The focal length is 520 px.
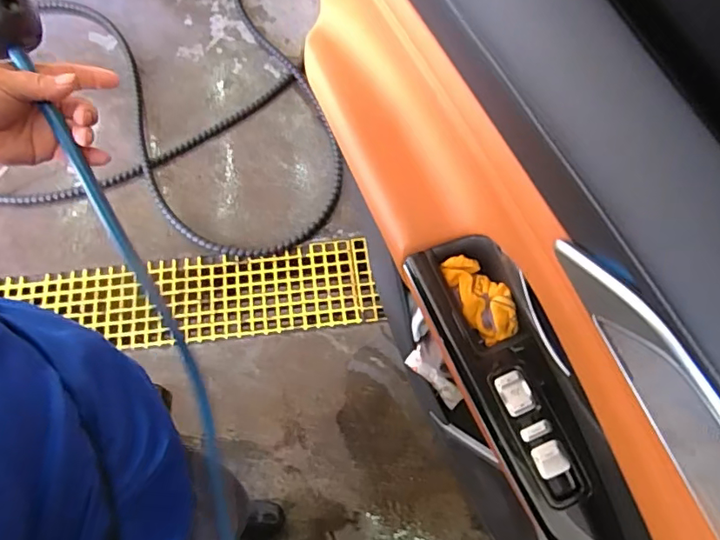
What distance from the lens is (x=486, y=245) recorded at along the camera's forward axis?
1.755 ft

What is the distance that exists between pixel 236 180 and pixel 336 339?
66.6cm

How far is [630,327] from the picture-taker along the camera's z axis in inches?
12.73

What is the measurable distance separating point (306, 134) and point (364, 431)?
1042 millimetres

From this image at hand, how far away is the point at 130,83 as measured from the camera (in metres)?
1.987

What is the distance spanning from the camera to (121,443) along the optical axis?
42.5 centimetres

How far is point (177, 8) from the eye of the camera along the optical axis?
2293mm

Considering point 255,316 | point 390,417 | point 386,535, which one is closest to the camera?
point 386,535

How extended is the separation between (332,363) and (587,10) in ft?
4.184

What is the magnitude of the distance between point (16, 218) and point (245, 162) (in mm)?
815

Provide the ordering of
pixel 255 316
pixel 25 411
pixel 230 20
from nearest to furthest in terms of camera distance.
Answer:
pixel 25 411 → pixel 255 316 → pixel 230 20

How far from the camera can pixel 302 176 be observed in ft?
5.864

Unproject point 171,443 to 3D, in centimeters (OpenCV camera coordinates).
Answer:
(-18.0, 16.5, 48.5)

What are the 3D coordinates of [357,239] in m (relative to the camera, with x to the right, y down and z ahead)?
(-0.008, -0.095, 1.673)

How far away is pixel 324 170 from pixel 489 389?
1372mm

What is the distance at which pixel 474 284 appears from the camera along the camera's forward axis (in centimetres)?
56.9

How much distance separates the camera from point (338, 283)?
5.333 ft

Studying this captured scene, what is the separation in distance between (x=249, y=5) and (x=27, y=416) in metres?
2.223

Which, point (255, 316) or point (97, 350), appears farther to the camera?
point (255, 316)

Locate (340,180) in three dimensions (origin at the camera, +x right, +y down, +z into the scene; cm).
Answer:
(-6.7, -29.9, 177.6)

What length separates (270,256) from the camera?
1656 mm

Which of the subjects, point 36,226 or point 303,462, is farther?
point 36,226

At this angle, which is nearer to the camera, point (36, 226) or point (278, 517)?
point (278, 517)
